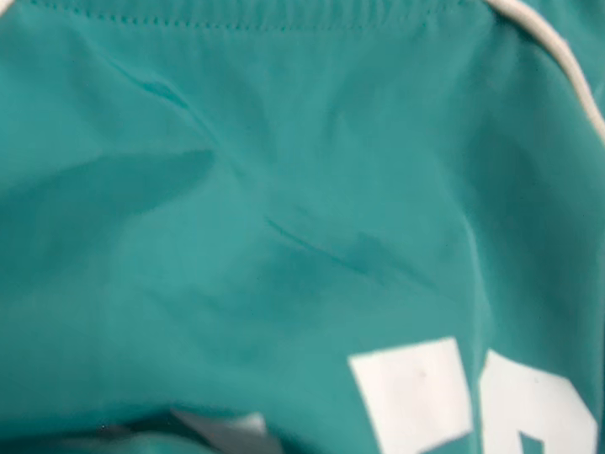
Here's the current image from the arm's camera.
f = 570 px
What is the depth value of the spot at (359, 121)?
1: 24.3 cm 2: 14.5 cm 3: 40.7 cm
2
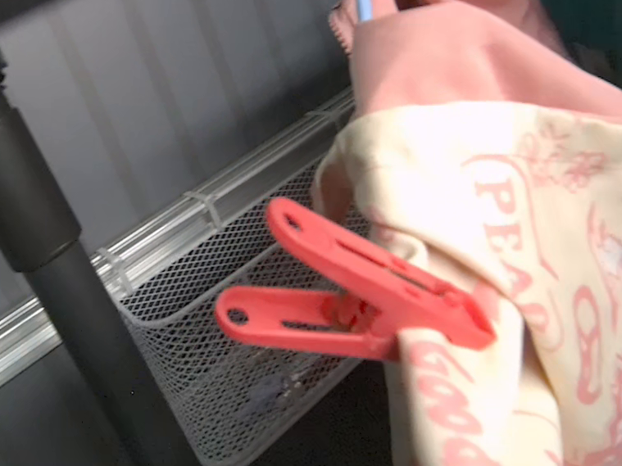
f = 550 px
What is the depth value of the spot at (558, 413)?
1: 33.9 cm 2: 22.2 cm
2
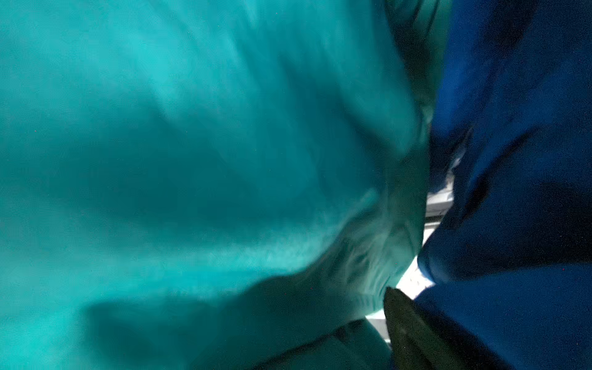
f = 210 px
What is the depth value of the spot at (172, 347)?
1: 7.3 cm 2: 30.8 cm 3: 3.6 cm 4: 15.0 cm
1
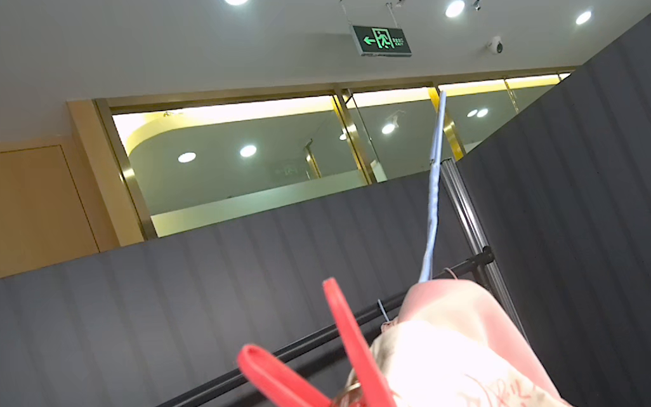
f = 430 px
What is the depth value of the spot at (37, 329)?
1: 40.4 cm 2: 62.3 cm
2
